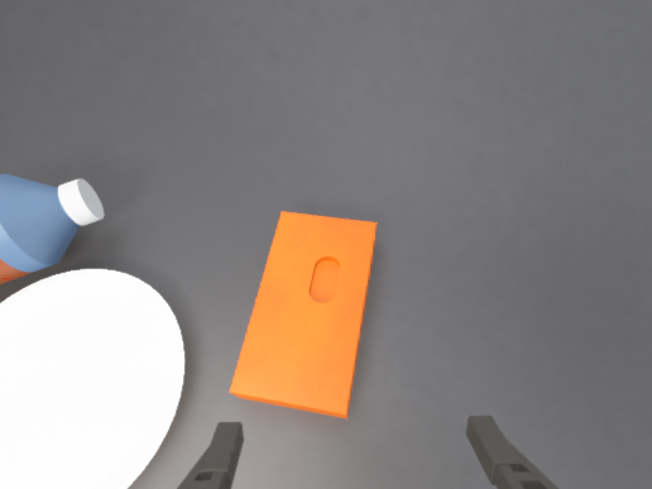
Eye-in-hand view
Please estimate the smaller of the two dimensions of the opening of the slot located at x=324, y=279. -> Around 0.7 in
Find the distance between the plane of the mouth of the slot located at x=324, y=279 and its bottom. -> Around 0.2 in
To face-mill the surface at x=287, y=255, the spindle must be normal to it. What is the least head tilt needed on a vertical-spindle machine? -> Around 0 deg
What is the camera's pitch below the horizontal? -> Around 59 deg
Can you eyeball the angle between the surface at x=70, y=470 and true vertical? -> Around 90 deg
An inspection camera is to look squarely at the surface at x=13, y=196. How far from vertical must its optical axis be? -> Around 37 deg
